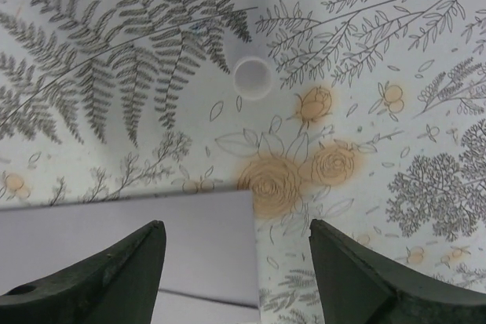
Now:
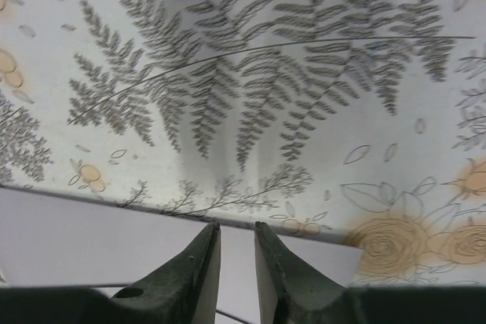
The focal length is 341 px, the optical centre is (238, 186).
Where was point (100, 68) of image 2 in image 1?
[4, 87]
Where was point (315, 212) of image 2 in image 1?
[204, 169]
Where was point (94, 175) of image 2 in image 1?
[18, 183]
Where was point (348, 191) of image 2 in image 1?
[221, 143]
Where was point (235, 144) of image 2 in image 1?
[124, 126]
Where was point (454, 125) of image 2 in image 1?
[274, 71]
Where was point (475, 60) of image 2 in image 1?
[264, 21]
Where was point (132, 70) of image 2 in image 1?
[30, 83]
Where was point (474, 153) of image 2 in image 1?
[297, 89]
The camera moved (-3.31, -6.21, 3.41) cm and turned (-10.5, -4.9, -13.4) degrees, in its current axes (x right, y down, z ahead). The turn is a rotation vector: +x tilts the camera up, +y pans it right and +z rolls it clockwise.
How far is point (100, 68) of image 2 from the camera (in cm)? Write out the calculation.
In image 1: (4, 87)
Lens distortion: small
Without the rotation = (4, 87) rotated by (10.5, 4.9, 13.4) degrees = (64, -29)
Shift in y = -29 - 68 = -97 px
Pixels from centre = -29 - 186 = -215 px
Depth = (focal length × move down - pixels from centre × move ahead) / shift = (341 × (-6.21) - (-215) × 3.41) / (-97) = (-2117.61 - (-733.15)) / (-97) = -1384.46 / (-97) = 14.3 cm
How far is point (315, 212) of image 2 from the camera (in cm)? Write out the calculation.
In image 1: (204, 169)
Lens distortion: small
Without the rotation = (204, 169) rotated by (10.5, 4.9, 13.4) degrees = (245, 102)
Shift in y = 102 - 212 = -110 px
Pixels from centre = 102 - 186 = -84 px
Depth = (focal length × move down - pixels from centre × move ahead) / shift = (341 × (-6.21) - (-84) × 3.41) / (-110) = (-2117.61 - (-286.44)) / (-110) = -1831.17 / (-110) = 16.6 cm
